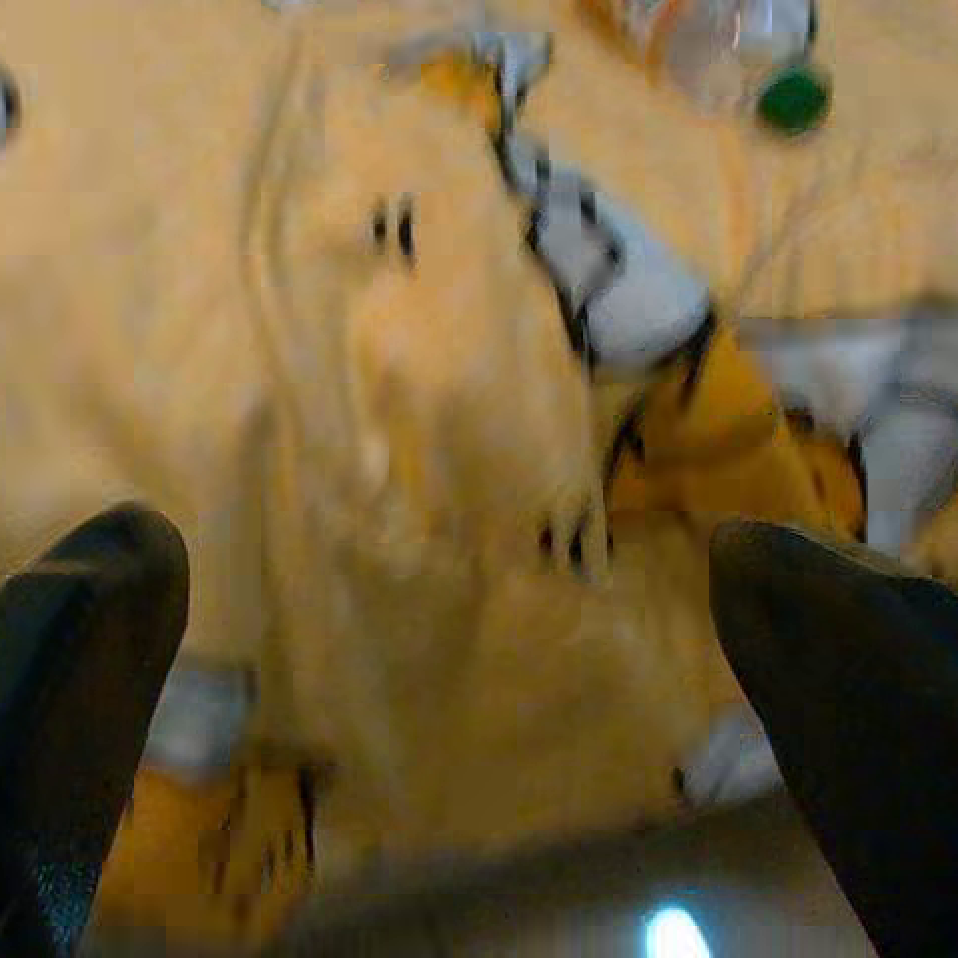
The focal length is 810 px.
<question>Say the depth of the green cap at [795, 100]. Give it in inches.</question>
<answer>Close to 15.2 inches.</answer>
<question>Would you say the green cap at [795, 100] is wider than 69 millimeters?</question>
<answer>no</answer>
